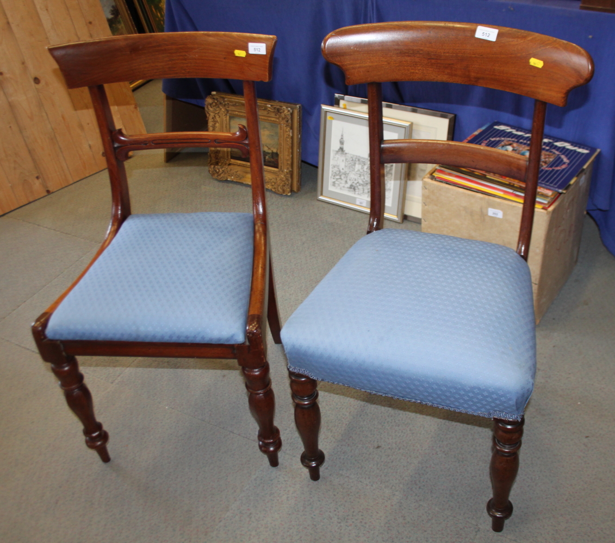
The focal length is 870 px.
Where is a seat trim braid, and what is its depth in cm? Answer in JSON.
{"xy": [431, 404], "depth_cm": 150.9}
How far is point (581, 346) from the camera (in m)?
2.058
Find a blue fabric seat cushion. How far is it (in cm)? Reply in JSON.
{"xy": [422, 322], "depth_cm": 149.7}
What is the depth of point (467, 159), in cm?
166.5
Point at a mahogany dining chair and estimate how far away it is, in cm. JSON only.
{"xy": [422, 276], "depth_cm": 159.2}
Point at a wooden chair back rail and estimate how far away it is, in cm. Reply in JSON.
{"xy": [459, 57], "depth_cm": 157.2}
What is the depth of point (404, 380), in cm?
148.0
